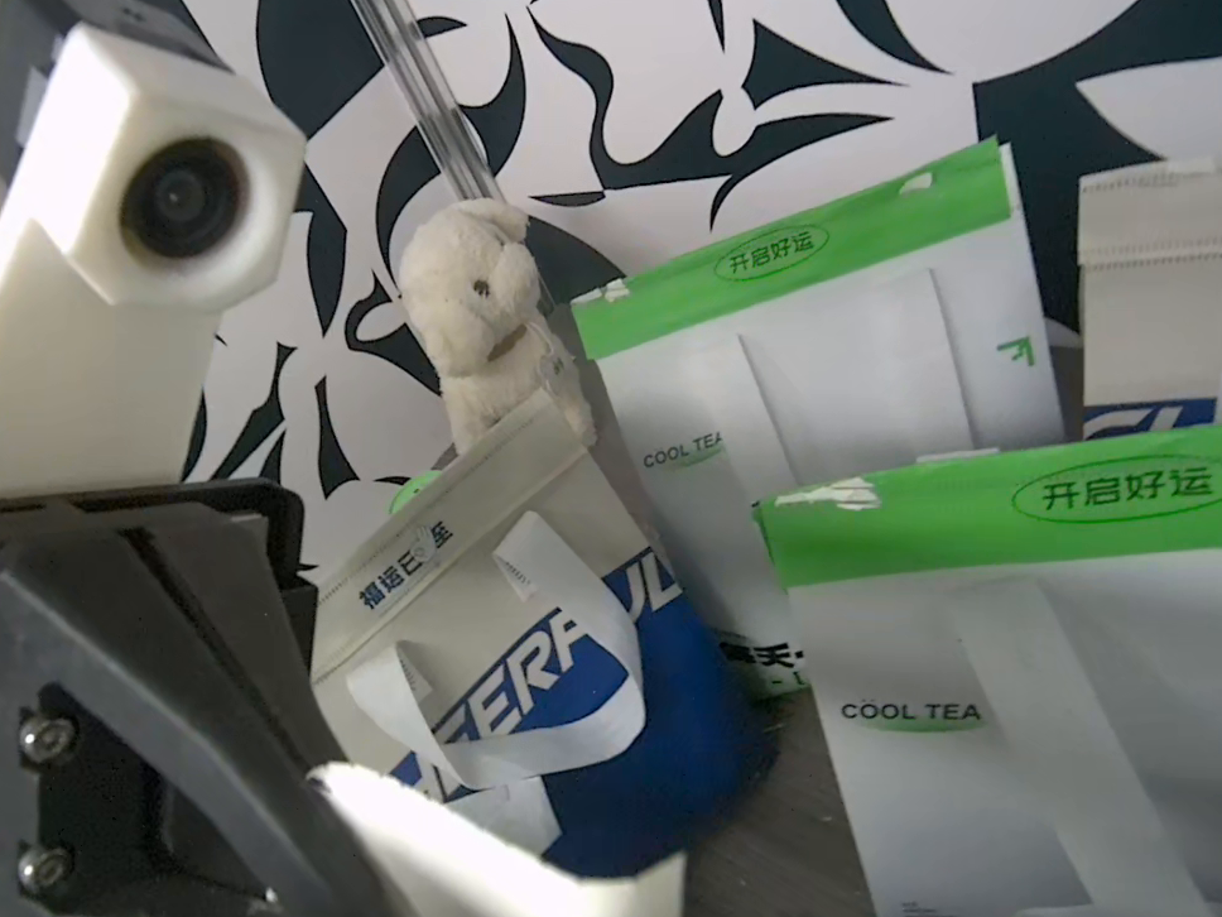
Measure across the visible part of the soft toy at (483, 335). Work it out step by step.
Actual span: about 10.5 cm
Opposite edges: (426, 354), (542, 316)
Apparent span = sqrt((542 - 426)^2 + (354 - 316)^2) = 122 px
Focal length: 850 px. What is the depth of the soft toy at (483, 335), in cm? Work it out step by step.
Distance = focal length * actual span / apparent span = 850 * 10.5 / 122 = 73.2 cm
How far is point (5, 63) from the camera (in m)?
0.121
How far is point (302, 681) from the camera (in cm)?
13.3
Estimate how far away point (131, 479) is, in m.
0.156
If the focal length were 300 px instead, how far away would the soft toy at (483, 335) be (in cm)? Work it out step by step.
Distance = focal length * actual span / apparent span = 300 * 10.5 / 122 = 25.8 cm
